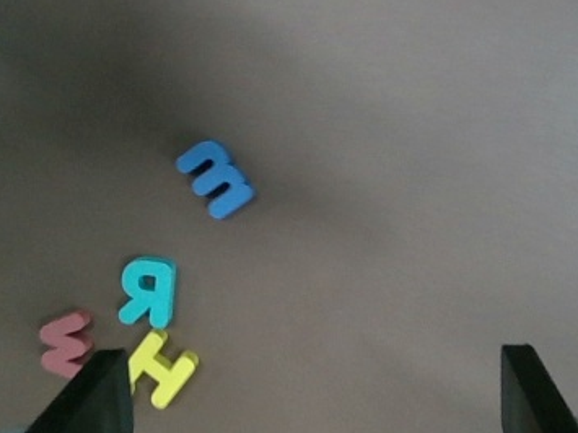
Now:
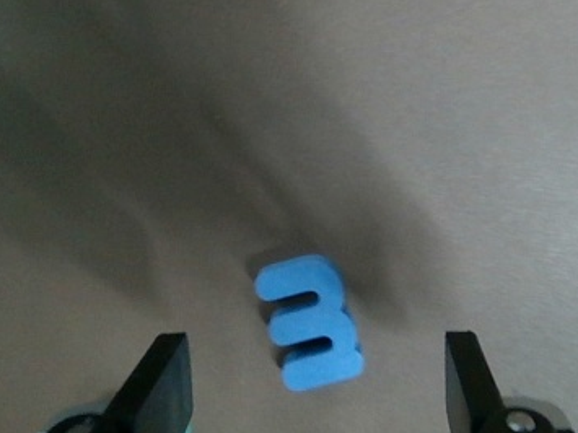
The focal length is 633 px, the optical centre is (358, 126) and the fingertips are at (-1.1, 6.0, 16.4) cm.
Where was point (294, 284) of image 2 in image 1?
[197, 158]
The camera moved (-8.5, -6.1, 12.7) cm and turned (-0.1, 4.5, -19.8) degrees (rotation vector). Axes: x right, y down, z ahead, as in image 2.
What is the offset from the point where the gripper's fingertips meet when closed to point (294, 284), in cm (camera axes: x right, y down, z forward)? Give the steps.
In image 1: (197, 158)
Lens distortion: small
Without the rotation = (197, 158) rotated by (0.1, -4.5, 19.8) degrees = (143, 91)
Parallax in y = 91 - 284 = -193 px
Pixels from centre = 91 - 126 = -35 px
Depth = (focal length * move down - pixels from centre * move ahead) / parallax = (633 * (-6.1) - (-35) * 12.7) / (-193) = (-3861.3 - (-444.5)) / (-193) = -3416.8 / (-193) = 17.7 cm
Right of the camera = (x - centre x) * depth / focal length = (294 - 358) * 17.7 / 633 = -1.8 cm
Down from the camera = (y - centre y) * depth / focal length = (284 - 126) * 17.7 / 633 = 4.4 cm
From the fingertips = (right, down, depth) - fingertips = (-1.8, 4.4, 17.7) - (-1.1, 6.0, 16.4) = (-0.7, -1.6, 1.3) cm
Between the fingers? maybe
